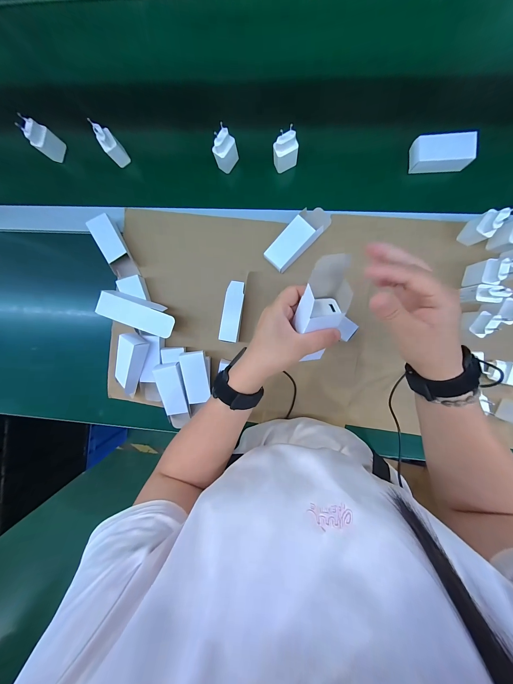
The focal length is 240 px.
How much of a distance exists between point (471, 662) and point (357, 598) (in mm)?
54

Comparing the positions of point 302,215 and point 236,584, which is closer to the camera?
point 236,584

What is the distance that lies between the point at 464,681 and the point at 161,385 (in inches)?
16.43

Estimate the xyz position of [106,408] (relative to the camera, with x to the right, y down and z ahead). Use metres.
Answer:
(-0.493, 0.215, 0.769)

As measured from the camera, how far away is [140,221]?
0.54 m

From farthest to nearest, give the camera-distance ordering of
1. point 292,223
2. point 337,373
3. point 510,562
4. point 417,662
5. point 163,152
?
point 163,152 → point 337,373 → point 292,223 → point 510,562 → point 417,662

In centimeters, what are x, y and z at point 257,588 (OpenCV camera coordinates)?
(0.0, 15.8, 15.2)

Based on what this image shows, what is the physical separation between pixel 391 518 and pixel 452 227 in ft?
1.56

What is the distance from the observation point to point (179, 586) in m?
0.15

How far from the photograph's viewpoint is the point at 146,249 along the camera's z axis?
1.912 ft

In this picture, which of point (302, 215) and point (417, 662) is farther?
point (302, 215)

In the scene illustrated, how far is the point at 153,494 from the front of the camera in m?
0.28

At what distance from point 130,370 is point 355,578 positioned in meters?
0.41

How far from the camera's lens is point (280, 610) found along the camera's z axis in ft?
0.48

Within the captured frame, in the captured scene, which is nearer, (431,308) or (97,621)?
(97,621)

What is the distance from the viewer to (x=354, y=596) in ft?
0.50

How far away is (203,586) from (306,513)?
0.306ft

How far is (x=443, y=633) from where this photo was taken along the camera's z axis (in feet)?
0.42

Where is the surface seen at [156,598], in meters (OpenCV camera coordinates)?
(-0.061, 0.156, 0.144)

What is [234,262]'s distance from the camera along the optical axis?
788 mm

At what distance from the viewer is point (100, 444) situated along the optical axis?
106.8 cm

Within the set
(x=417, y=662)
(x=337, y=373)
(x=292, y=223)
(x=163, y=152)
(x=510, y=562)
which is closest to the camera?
(x=417, y=662)
